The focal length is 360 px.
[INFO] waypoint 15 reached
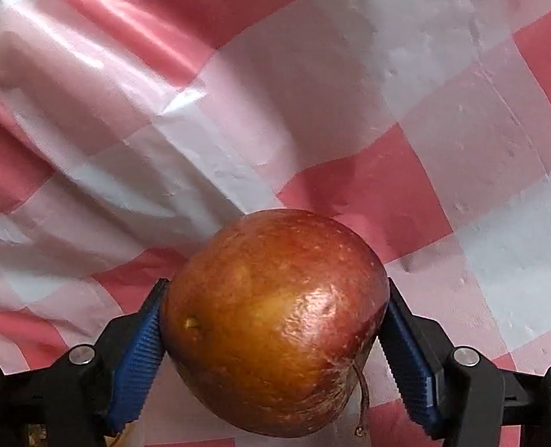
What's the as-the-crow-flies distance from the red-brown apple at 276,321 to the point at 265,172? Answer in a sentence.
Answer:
From the red-brown apple at 276,321 to the point at 265,172 it is 6.3 cm.
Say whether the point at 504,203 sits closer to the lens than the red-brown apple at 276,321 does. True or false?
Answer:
false
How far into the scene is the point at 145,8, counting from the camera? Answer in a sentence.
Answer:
Judging by eye, the point at 145,8 is 8.3 cm from the camera.
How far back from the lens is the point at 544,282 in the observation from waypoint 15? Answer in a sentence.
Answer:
The distance from the camera to the point at 544,282 in the observation from waypoint 15 is 10.7 cm.
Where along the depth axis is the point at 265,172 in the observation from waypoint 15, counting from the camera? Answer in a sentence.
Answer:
From where the picture was taken, the point at 265,172 in the observation from waypoint 15 is about 12.8 cm away.
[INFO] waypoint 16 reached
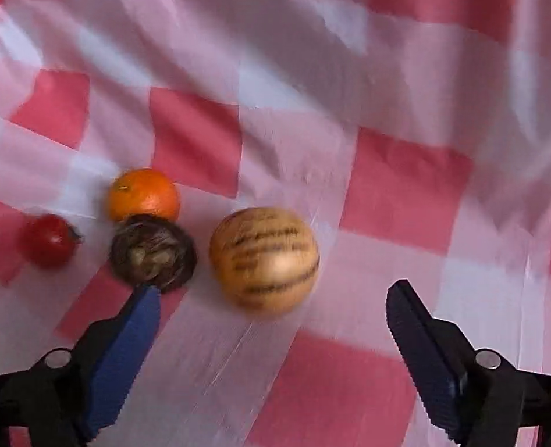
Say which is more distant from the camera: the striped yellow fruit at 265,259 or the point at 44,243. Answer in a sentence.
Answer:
Between the striped yellow fruit at 265,259 and the point at 44,243, the greater distance from the camera belongs to the point at 44,243.
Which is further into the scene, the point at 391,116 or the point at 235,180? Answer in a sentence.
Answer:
Of the two, the point at 391,116 and the point at 235,180, the farther is the point at 235,180.
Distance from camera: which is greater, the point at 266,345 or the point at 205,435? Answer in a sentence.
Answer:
Between the point at 266,345 and the point at 205,435, the one lying at greater depth is the point at 266,345.
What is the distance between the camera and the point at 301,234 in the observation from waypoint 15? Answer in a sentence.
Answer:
Measured from the camera, the point at 301,234 in the observation from waypoint 15 is 9.4 cm away.
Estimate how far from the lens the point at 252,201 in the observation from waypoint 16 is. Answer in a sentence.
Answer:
The camera sees the point at 252,201 in the observation from waypoint 16 at a depth of 19.4 cm.
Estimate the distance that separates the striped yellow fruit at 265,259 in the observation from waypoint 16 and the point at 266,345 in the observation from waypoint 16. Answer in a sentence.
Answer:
The point at 266,345 in the observation from waypoint 16 lies at a distance from the striped yellow fruit at 265,259 in the observation from waypoint 16 of about 4.3 cm.
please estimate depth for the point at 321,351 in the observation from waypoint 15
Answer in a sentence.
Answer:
In camera coordinates, the point at 321,351 in the observation from waypoint 15 has a depth of 7.9 cm.
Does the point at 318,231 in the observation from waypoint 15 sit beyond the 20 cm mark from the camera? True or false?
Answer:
false
